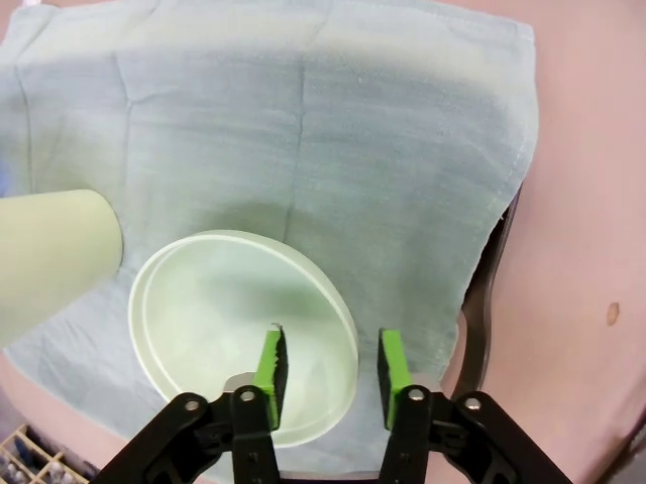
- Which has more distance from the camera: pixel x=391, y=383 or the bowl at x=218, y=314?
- the bowl at x=218, y=314
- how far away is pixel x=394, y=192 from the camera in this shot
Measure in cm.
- around 17.2 cm
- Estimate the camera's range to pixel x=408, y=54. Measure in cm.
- around 14.1 cm
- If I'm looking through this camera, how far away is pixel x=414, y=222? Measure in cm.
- around 17.2 cm
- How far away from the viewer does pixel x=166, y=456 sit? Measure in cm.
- around 7.8 cm
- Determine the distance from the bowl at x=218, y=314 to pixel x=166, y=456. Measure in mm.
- around 97 mm
